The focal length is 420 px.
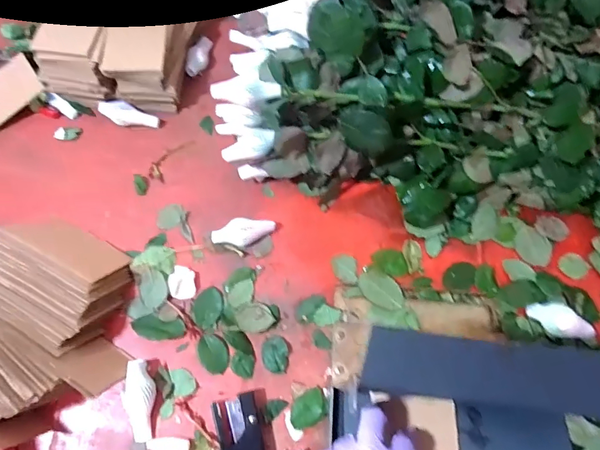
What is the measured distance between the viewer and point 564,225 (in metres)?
0.57

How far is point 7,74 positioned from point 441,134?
629 mm

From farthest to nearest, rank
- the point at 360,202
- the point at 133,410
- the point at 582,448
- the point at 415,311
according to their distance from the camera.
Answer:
the point at 360,202 → the point at 415,311 → the point at 133,410 → the point at 582,448

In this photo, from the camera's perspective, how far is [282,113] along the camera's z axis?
1.741 feet

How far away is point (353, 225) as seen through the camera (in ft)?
1.89

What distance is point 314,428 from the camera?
485 mm

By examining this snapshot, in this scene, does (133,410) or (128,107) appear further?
(128,107)

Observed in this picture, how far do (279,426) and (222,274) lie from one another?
0.629 feet

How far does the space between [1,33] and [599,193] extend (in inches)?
35.39

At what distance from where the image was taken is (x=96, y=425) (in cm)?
47.3

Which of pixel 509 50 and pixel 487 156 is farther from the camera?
pixel 487 156

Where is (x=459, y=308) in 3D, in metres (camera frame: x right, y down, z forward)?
(0.193, 0.101, 0.515)

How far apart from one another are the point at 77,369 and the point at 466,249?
0.49m

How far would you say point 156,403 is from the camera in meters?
0.48

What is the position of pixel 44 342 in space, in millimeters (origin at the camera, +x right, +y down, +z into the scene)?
(-264, 121, 438)

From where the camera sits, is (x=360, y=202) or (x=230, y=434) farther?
(x=360, y=202)

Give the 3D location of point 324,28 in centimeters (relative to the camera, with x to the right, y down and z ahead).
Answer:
(2.8, -23.1, 49.9)

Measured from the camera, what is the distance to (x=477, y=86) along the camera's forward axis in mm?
511

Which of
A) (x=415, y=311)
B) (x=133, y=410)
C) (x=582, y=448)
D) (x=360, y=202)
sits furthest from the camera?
(x=360, y=202)

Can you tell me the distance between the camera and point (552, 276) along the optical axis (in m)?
0.54

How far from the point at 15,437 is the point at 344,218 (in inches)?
17.23

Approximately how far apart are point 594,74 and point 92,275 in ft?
2.20

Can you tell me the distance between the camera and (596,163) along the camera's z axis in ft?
1.74
